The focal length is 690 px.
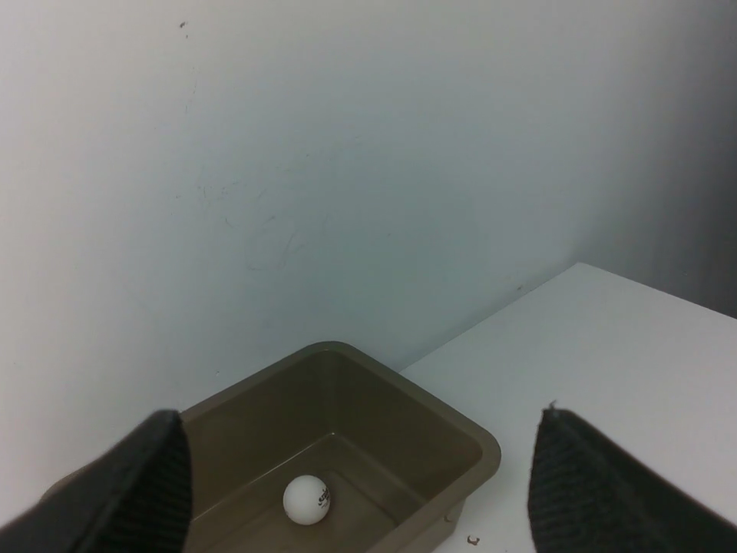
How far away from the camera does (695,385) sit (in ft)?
2.397

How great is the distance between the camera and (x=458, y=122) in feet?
2.320

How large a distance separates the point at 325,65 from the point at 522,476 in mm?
403

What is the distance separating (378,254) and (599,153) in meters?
0.386

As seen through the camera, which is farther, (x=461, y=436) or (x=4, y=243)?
(x=461, y=436)

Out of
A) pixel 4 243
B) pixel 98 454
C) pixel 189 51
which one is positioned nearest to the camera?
pixel 4 243

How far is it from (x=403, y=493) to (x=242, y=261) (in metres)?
0.253

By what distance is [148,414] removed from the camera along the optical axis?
22.71 inches

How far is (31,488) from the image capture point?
0.527 meters

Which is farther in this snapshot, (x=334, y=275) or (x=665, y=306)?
(x=665, y=306)

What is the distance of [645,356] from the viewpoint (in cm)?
77.9

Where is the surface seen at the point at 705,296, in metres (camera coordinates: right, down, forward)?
(0.649, 0.040, 1.364)

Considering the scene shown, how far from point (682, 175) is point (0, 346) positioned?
0.996m

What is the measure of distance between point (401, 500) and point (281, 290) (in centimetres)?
21.6

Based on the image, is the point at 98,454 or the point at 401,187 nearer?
the point at 98,454

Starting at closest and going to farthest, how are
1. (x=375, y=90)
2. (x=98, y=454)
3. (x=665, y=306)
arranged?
(x=98, y=454) < (x=375, y=90) < (x=665, y=306)

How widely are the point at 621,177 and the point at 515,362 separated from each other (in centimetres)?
35.0

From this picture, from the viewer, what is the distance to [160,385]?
22.64 inches

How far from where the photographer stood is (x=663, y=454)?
0.652m

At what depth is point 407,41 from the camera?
24.55 inches

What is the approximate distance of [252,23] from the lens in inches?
20.28

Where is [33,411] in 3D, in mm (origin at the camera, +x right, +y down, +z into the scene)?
(-248, 100, 506)

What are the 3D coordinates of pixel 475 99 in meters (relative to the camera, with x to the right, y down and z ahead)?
(0.109, -0.180, 0.713)
